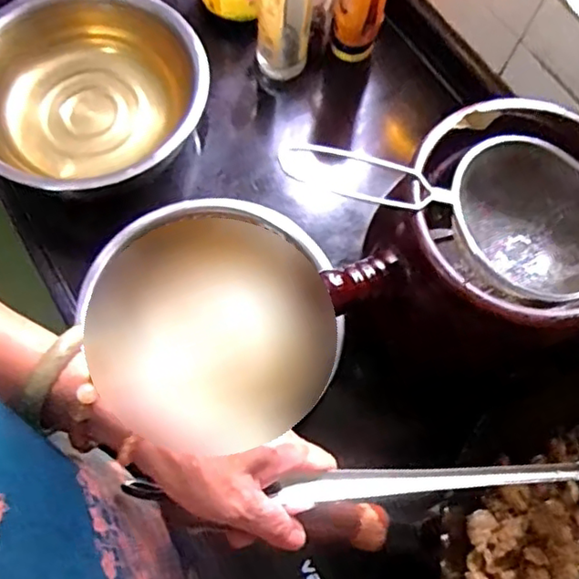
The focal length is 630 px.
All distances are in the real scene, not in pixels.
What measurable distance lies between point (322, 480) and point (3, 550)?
0.684ft

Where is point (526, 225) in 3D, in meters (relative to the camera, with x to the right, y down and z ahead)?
(0.201, -0.055, 0.552)

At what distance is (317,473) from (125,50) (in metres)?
0.546

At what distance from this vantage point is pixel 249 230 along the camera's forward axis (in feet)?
1.972

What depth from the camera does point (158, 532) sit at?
1.328ft

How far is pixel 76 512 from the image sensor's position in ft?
0.968

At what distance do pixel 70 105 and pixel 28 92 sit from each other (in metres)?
0.049

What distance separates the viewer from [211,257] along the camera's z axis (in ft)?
2.000

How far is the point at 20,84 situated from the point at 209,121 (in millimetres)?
218

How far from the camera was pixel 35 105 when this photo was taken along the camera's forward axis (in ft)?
2.275

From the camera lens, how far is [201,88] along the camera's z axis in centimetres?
63.8

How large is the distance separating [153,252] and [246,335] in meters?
0.141

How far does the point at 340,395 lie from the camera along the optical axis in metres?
0.844

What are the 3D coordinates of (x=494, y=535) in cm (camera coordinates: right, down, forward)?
(16.0, 19.4, 50.7)

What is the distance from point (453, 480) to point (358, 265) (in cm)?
17.6

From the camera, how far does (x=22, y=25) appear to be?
0.702 m

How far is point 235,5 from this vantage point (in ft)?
2.525

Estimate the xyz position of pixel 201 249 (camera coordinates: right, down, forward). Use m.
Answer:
(-0.087, -0.039, 0.600)
